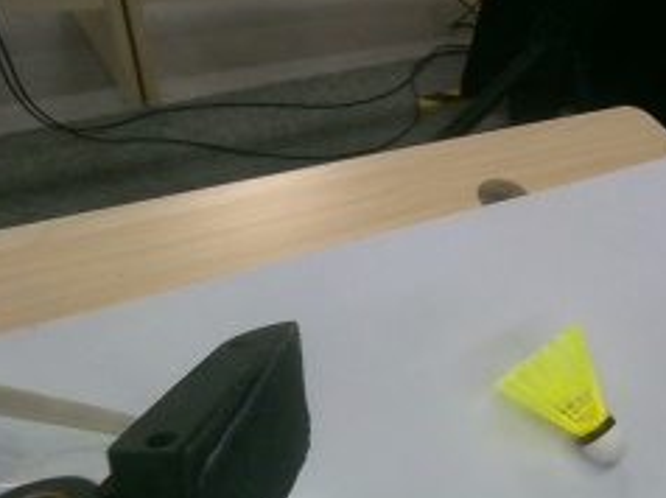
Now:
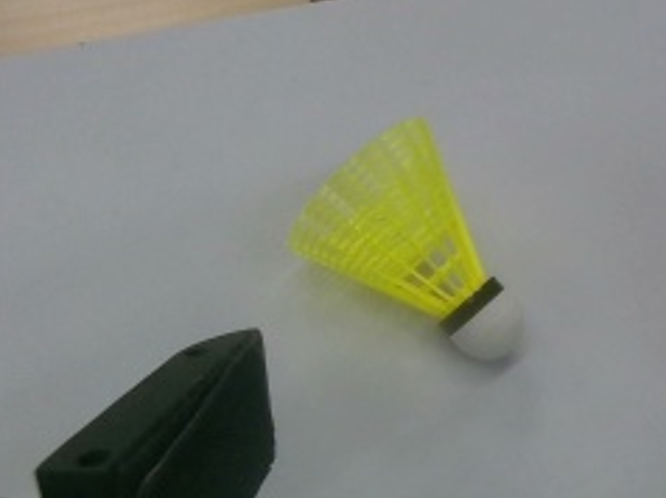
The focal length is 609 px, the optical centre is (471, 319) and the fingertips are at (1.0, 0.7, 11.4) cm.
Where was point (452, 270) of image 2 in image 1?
[588, 410]
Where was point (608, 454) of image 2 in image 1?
out of view
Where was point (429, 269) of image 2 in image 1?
[575, 408]
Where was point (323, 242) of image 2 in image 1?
[521, 390]
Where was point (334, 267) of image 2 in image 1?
[523, 404]
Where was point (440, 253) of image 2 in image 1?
[583, 399]
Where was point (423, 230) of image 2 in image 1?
[575, 387]
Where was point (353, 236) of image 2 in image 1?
[538, 389]
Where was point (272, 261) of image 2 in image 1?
[477, 392]
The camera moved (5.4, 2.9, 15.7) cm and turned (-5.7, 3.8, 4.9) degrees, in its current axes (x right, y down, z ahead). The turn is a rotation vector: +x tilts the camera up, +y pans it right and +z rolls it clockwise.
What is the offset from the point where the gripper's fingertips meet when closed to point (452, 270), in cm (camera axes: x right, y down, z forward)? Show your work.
Match in image 1: (588, 410)
Lens distortion: small
Corrected for the turn = (588, 410) rotated by (5.7, -3.8, -4.9) degrees = (550, 340)
Shift in x = 550 - 452 = 98 px
Pixels from centre = 550 - 471 = 79 px
Depth = (focal length × move right - pixels from centre × move ahead) / shift = (609 × 5.4 - 79 × 15.7) / 98 = (3288.6 - 1240.3) / 98 = 2048.3 / 98 = 20.9 cm
Right of the camera = (x - centre x) × depth / focal length = (452 - 471) × 20.9 / 609 = -0.7 cm
Down from the camera = (y - centre y) × depth / focal length = (270 - 319) × 20.9 / 609 = -1.7 cm
Offset = (right, down, depth) - fingertips = (-0.7, -1.7, 20.9) - (1.0, 0.7, 11.4) = (-1.7, -2.4, 9.5) cm
Between the fingers? no
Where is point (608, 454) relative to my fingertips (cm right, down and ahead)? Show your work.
Match in image 1: out of view, so can't triangulate
Depth ≈ 21.5 cm
Right of the camera = (x - centre x) × depth / focal length = (608 - 471) × 21.5 / 609 = 4.8 cm
Down from the camera = (y - centre y) × depth / focal length = (454 - 319) × 21.5 / 609 = 4.8 cm
Offset = (right, down, depth) - fingertips = (4.8, 4.8, 21.5) - (1.0, 0.7, 11.4) = (3.8, 4.1, 10.1) cm
Between the fingers? no
